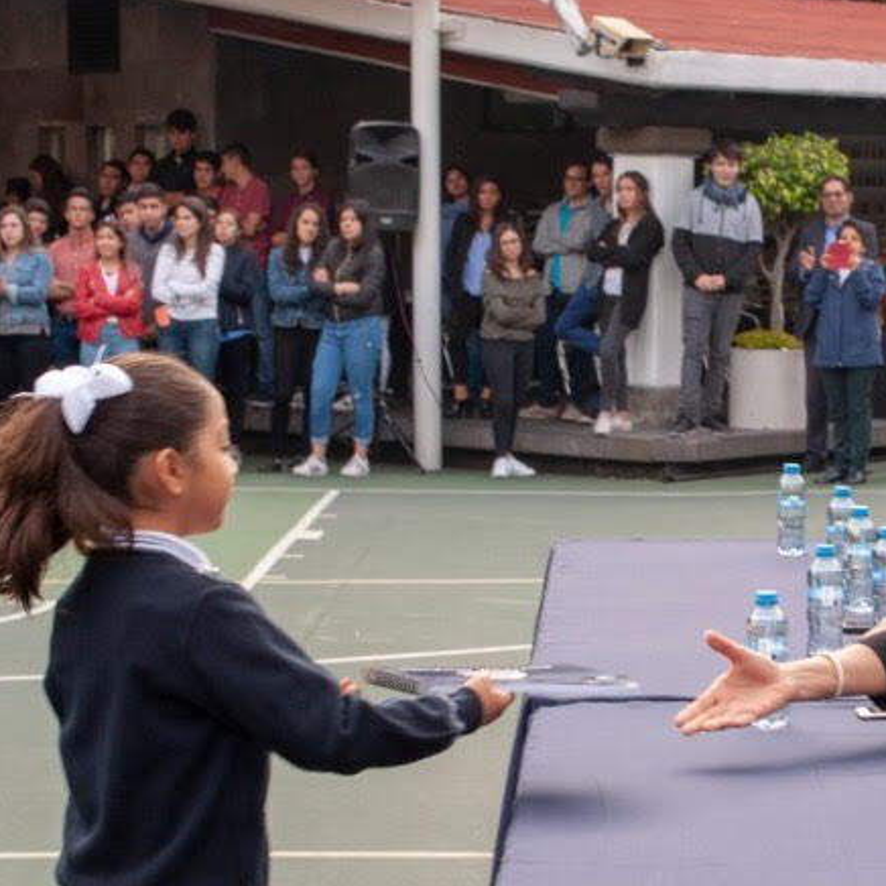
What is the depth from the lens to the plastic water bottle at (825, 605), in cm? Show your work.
Edges: (826, 542), (825, 651)
Real size across the line of sight ≈ 25.4 cm
Size in the image = √((826 - 825)² + (651 - 542)²) = 109 px
Focal length ≈ 2840 px
Depth = focal length · real size / size in the image = 2840 · 25.4 / 109 = 661.8 cm
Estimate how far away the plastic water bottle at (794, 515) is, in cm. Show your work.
Edges: (792, 461), (791, 557)
Real size across the line of sight ≈ 28.8 cm
Size in the image = √((792 - 791)² + (557 - 461)²) = 96 px
Depth = focal length · real size / size in the image = 2840 · 28.8 / 96 = 852.0 cm
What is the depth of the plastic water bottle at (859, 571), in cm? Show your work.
Edges: (858, 505), (858, 636)
Real size across the line of sight ≈ 33.1 cm
Size in the image = 636 - 505 = 131 px
Depth = focal length · real size / size in the image = 2840 · 33.1 / 131 = 717.6 cm
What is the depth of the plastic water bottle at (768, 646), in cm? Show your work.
Edges: (767, 589), (767, 732)
Real size across the line of sight ≈ 32.5 cm
Size in the image = 732 - 589 = 143 px
Depth = focal length · real size / size in the image = 2840 · 32.5 / 143 = 645.5 cm
